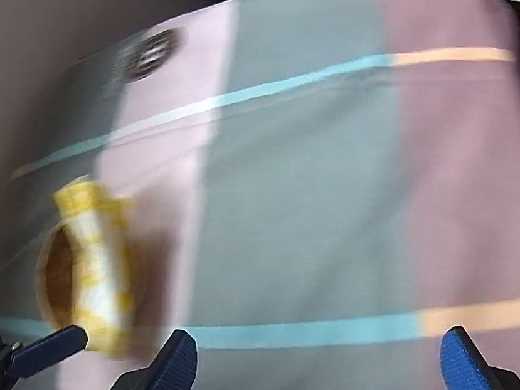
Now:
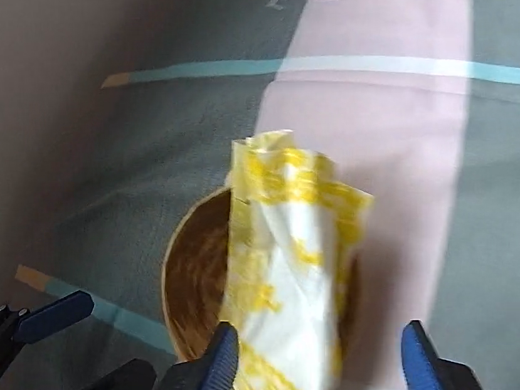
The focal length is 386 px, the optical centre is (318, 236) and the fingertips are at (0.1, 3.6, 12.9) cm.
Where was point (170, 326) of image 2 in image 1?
[46, 318]
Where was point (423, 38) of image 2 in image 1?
[192, 90]
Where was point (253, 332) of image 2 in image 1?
[86, 301]
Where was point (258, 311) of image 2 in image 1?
[87, 288]
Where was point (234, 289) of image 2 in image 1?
[75, 280]
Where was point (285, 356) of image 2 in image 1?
[101, 309]
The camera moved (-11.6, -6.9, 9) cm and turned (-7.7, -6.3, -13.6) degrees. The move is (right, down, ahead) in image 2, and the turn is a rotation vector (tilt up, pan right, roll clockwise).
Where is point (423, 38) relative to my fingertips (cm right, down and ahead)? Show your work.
Match in image 1: (192, 90)
Lens distortion: too large to triangulate
Estimated depth ≈ 23.8 cm
Right of the camera ≈ 7.3 cm
Down from the camera ≈ -13.8 cm
From the fingertips = (right, down, depth) - fingertips = (7.3, -13.8, 23.8) - (0.1, 3.6, 12.9) = (7.2, -17.4, 10.9) cm
Would closing now pinch that exact spot? no
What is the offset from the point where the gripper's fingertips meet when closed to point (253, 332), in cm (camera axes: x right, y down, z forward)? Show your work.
Match in image 1: (86, 301)
Lens distortion: large, but it has little effect on this depth
Corrected for the turn = (86, 301) rotated by (7.7, 6.3, 13.6) degrees = (139, 199)
Parallax in y = 199 - 332 = -133 px
Pixels from centre = 199 - 236 = -37 px
Depth = (focal length · move down - pixels from centre · move ahead) / parallax = (386 · (-6.9) - (-37) · 9) / (-133) = (-2663.4 - (-333)) / (-133) = -2330.4 / (-133) = 17.5 cm
Right of the camera ≈ -3.0 cm
Down from the camera ≈ 4.5 cm
From the fingertips = (right, down, depth) - fingertips = (-3.0, 4.5, 17.5) - (0.1, 3.6, 12.9) = (-3.1, 0.9, 4.6) cm
Would closing now pinch that exact spot? no
